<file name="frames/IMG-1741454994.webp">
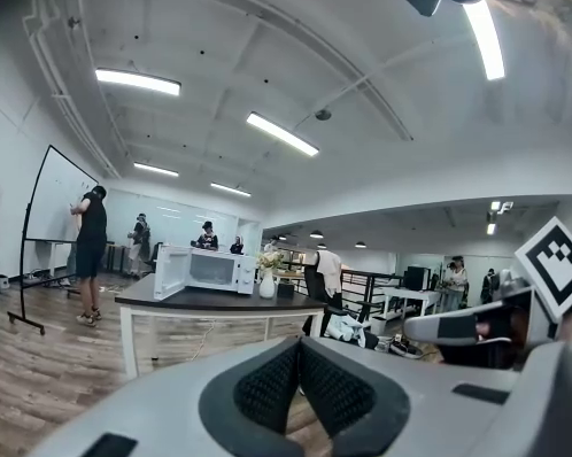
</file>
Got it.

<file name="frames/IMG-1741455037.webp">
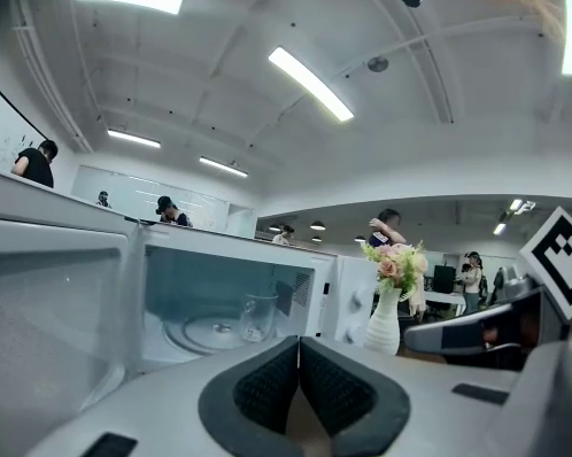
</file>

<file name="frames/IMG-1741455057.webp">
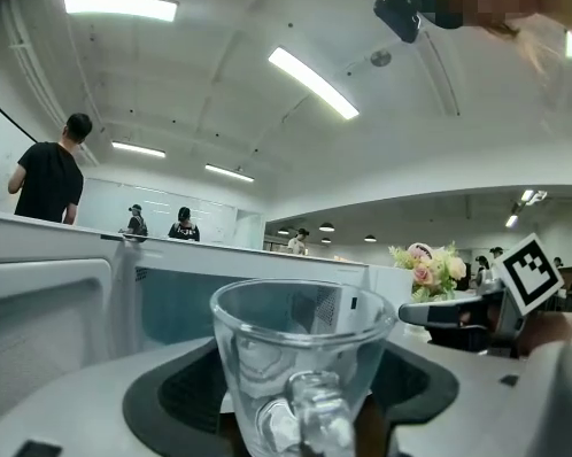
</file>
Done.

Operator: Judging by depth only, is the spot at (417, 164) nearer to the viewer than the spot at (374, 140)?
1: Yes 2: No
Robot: 1
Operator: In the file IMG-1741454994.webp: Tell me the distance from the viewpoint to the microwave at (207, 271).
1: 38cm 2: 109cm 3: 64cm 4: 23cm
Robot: 2
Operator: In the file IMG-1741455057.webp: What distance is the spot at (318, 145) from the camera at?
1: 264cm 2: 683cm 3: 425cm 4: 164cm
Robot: 3
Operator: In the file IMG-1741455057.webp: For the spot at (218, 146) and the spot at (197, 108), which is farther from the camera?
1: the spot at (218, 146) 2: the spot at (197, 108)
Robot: 1
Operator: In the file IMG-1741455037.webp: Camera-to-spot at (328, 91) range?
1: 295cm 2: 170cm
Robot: 2
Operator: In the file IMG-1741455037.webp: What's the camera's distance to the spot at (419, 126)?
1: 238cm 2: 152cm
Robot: 1
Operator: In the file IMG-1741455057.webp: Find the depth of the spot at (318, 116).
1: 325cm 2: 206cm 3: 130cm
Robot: 1
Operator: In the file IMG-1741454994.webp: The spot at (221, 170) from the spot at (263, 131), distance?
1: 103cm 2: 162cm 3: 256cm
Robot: 3
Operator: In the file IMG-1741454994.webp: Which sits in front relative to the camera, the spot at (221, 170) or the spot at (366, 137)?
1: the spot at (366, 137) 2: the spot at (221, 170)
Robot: 1
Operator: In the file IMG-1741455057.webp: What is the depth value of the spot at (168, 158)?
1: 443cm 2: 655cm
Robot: 1
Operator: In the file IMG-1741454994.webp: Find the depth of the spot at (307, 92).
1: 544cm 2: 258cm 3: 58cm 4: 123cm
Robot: 2
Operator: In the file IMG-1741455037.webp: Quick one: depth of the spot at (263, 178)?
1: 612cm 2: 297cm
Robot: 1
